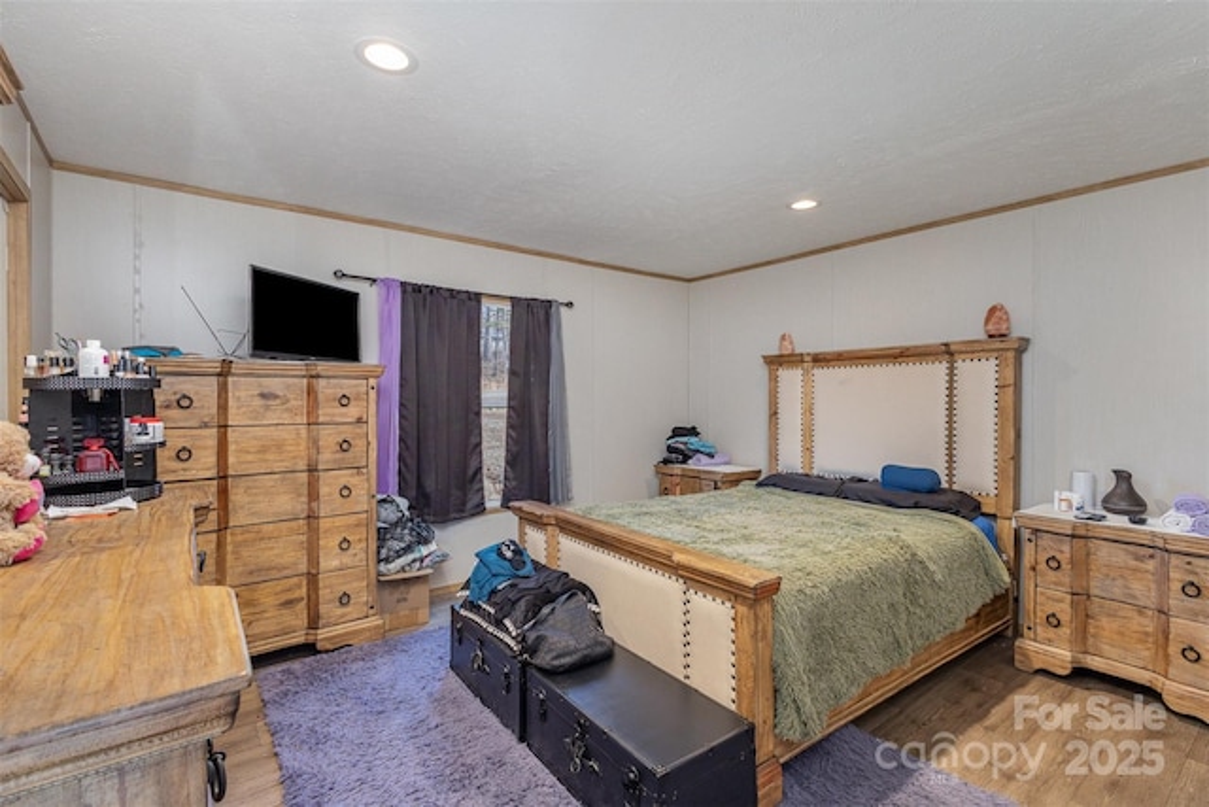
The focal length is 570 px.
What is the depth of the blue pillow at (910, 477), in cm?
338.9
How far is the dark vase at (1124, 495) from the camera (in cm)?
279.9
